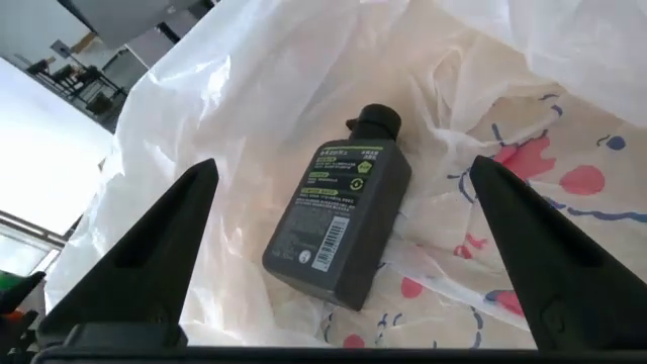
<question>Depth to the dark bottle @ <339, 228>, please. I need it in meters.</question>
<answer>The dark bottle @ <339, 228> sits about 0.22 m away.</answer>
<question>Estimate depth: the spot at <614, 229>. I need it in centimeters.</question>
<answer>17 cm from the camera.</answer>
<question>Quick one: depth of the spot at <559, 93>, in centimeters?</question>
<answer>Looks like 23 cm.</answer>
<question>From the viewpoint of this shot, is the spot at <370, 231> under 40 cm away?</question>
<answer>Yep.</answer>
